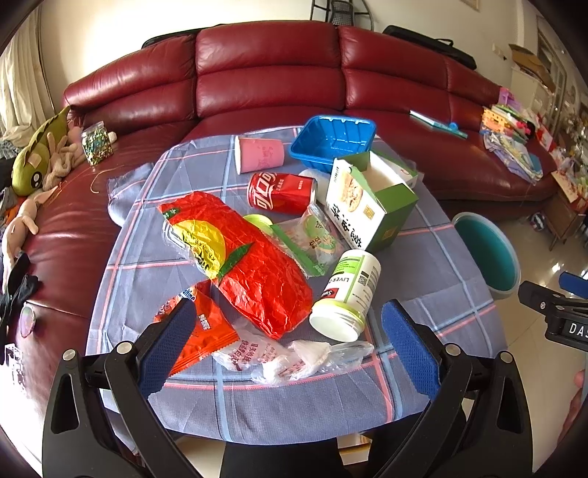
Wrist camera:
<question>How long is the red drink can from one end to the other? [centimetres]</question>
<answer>It's about 9.6 cm long.</answer>
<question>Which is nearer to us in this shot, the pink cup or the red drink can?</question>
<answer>That would be the red drink can.</answer>
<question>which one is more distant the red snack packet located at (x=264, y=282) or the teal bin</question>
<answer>The teal bin is further away.</answer>
